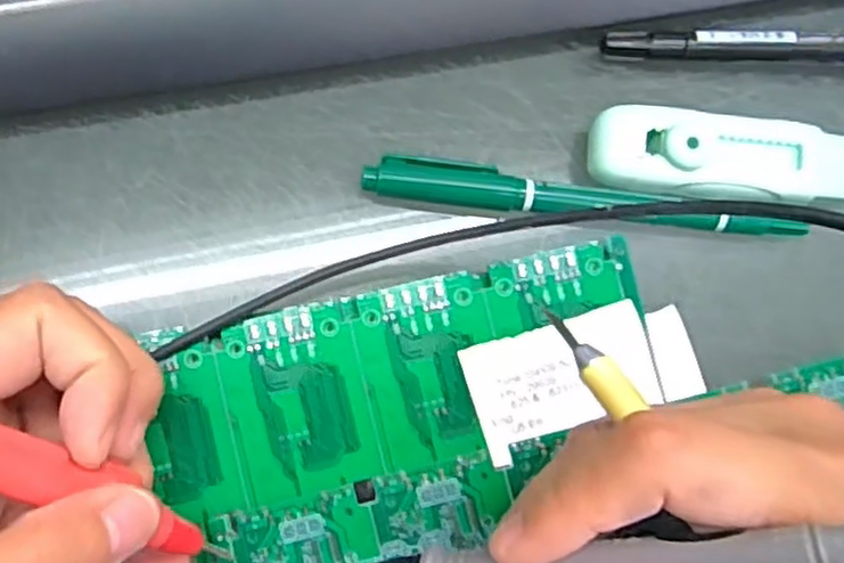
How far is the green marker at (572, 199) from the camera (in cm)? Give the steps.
Edges: (363, 174), (807, 234)
Physical size parallel to the image plane: about 13.9 cm
Size in pixels = sqrt((807 - 363)^2 + (234 - 174)^2) = 448 px
Focal length: about 780 px
Distance = focal length * physical size / size in pixels = 780 * 13.9 / 448 = 24.2 cm
